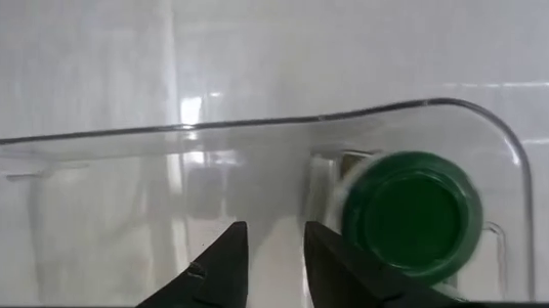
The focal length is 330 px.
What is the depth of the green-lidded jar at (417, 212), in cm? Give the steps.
Real size ≈ 4.4 cm
Edge pixels: (355, 179), (477, 244)
Size in the image = √((477 − 355)² + (244 − 179)²) = 138 px
Distance = focal length × real size / size in the image = 330 × 4.4 / 138 = 10.5 cm
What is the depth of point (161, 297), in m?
0.061
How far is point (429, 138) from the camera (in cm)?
21.3
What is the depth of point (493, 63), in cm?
20.7
